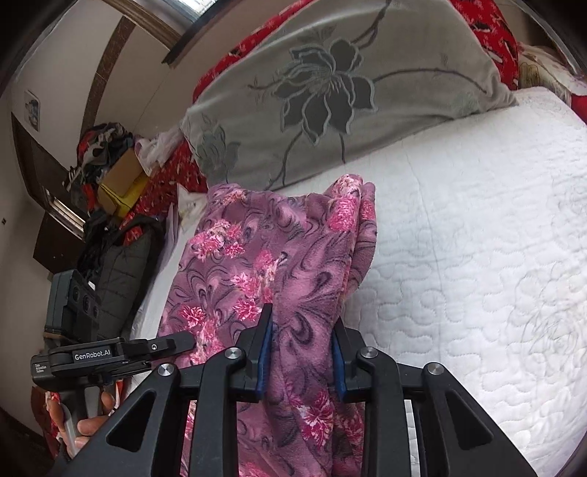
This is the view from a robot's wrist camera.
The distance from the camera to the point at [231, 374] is 7.4 centimetres.
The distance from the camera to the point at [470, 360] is 11.8 centimetres.
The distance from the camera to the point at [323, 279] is 10.8 centimetres.
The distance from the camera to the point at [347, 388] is 6.7 centimetres.
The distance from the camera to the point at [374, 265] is 20.7 centimetres.
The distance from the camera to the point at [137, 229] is 67.3 centimetres.
